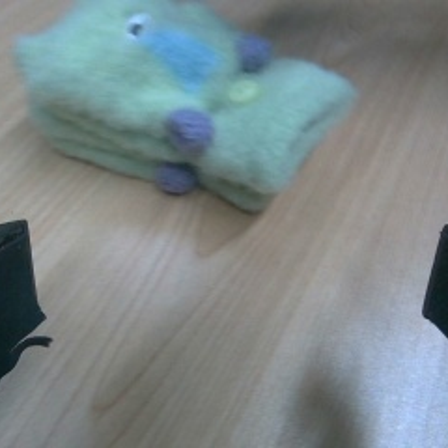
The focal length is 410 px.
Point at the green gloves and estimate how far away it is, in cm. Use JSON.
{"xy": [189, 96], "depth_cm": 14.1}
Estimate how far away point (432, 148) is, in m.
0.17
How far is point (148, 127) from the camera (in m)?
0.14
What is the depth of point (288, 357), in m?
0.12
